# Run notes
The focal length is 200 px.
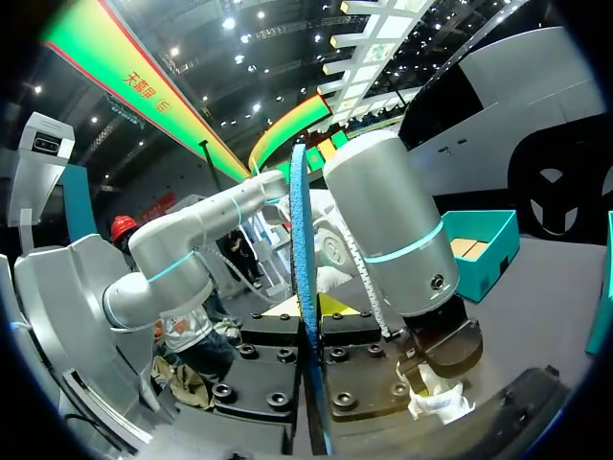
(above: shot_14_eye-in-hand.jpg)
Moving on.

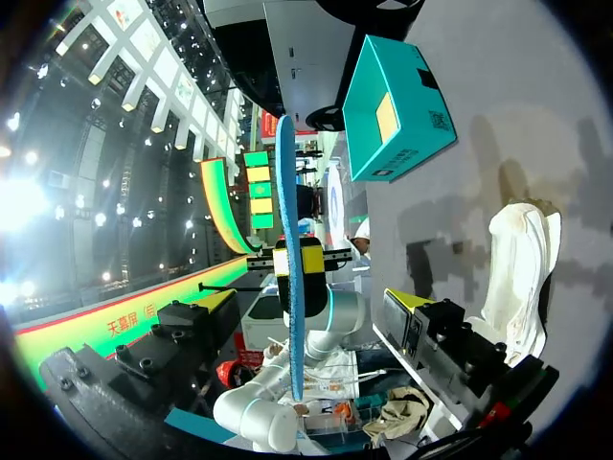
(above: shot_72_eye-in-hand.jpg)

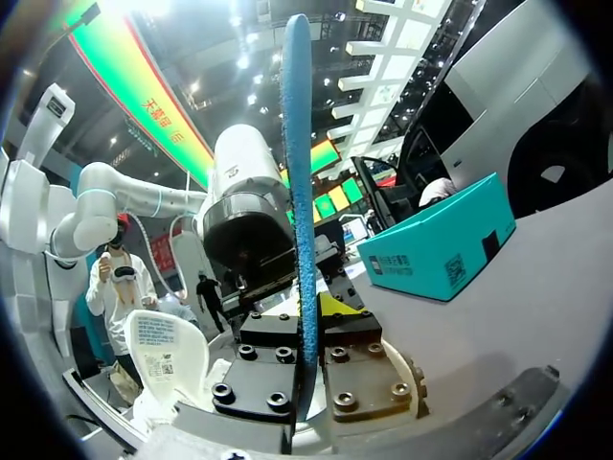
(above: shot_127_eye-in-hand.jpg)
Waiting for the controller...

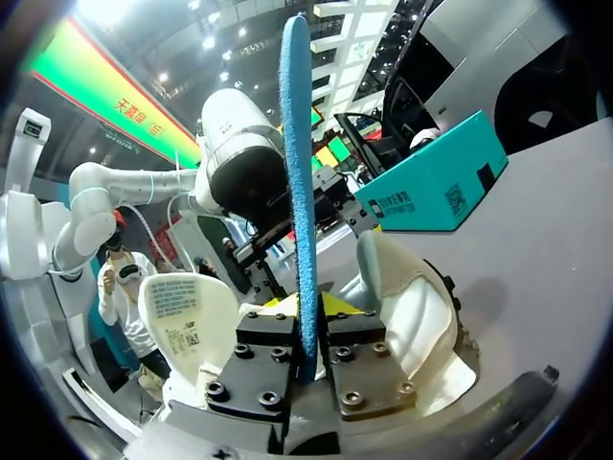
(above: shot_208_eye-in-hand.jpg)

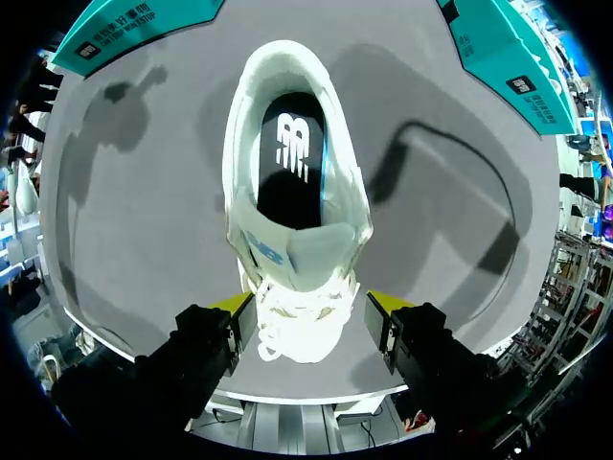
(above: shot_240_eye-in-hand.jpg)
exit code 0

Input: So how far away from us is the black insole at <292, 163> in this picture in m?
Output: roughly 0.16 m
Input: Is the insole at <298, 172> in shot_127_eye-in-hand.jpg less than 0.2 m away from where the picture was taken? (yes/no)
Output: yes
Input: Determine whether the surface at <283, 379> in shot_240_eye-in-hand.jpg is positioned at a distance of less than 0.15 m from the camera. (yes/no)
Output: no
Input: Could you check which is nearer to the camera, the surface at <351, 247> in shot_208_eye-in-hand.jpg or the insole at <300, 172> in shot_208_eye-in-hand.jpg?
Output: the insole at <300, 172> in shot_208_eye-in-hand.jpg
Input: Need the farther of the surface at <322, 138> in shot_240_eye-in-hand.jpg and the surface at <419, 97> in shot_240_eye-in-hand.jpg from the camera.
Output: the surface at <419, 97> in shot_240_eye-in-hand.jpg
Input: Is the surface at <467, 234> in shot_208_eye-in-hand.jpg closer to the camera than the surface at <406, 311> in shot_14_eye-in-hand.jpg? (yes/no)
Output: no
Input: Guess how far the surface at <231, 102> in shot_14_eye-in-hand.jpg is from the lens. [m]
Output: roughly 5.38 m
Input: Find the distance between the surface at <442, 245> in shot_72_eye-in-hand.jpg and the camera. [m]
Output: roughly 0.39 m
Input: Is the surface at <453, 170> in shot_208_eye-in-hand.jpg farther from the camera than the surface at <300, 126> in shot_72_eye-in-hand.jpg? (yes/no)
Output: no
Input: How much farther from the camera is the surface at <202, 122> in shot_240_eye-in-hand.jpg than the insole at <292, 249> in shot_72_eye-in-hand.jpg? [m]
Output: 0.05 m
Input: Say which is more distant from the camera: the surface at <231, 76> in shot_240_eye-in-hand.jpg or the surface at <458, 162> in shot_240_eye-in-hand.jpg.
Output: the surface at <458, 162> in shot_240_eye-in-hand.jpg
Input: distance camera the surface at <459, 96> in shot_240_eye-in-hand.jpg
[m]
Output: roughly 0.20 m
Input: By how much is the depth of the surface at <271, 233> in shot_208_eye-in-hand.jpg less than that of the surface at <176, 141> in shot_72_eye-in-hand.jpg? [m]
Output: 5.12 m
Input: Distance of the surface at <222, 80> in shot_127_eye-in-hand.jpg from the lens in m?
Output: roughly 4.21 m
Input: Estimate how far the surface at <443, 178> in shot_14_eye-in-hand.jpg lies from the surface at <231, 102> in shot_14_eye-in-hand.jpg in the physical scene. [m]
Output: roughly 6.25 m
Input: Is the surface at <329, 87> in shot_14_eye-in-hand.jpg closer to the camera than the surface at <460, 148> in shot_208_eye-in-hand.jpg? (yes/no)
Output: no
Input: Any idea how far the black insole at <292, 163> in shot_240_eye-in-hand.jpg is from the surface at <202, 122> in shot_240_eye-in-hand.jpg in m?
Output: roughly 0.13 m
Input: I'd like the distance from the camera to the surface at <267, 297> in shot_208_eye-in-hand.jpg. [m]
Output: roughly 0.18 m
